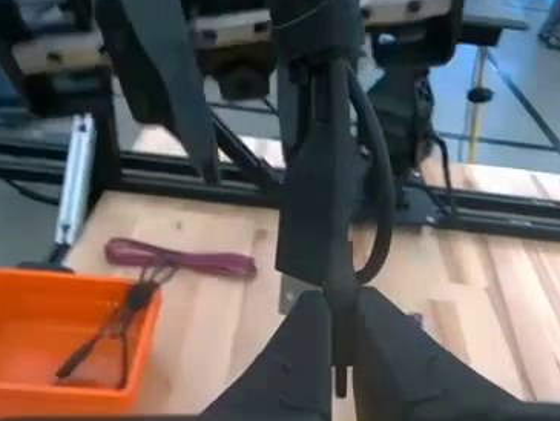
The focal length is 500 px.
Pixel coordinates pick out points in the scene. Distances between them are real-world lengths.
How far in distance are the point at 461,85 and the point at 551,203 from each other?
123.88 inches

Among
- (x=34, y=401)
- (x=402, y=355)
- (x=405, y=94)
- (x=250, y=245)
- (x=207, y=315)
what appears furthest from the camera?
(x=250, y=245)

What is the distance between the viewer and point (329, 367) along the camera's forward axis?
0.07m

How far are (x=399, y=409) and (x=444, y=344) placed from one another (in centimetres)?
46.6

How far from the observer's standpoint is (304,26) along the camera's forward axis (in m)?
0.14

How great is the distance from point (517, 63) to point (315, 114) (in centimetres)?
456.3

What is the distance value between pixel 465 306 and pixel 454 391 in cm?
51.3

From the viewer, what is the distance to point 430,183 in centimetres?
69.3

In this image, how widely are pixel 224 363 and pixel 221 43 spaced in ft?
1.06

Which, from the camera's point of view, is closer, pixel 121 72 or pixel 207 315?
pixel 121 72

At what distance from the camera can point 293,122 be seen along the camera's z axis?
14.2cm

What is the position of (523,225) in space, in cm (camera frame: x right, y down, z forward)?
(31.9, 1.9, 64.3)

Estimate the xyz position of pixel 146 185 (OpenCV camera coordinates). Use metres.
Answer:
(-0.172, -0.032, 0.647)

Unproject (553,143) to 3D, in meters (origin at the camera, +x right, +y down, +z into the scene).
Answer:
(1.639, -0.400, 2.958)

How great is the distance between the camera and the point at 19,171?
646 millimetres

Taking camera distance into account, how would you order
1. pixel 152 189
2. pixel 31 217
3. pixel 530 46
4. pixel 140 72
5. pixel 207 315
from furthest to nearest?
pixel 530 46
pixel 31 217
pixel 152 189
pixel 207 315
pixel 140 72

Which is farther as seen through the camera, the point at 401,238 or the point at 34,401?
the point at 401,238

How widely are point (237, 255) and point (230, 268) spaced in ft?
0.06

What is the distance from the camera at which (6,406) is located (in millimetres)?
350

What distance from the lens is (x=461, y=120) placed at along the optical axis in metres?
3.06

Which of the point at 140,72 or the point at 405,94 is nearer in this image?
the point at 140,72

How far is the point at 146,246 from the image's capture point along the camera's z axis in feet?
1.80

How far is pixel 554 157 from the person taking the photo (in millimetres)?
2832
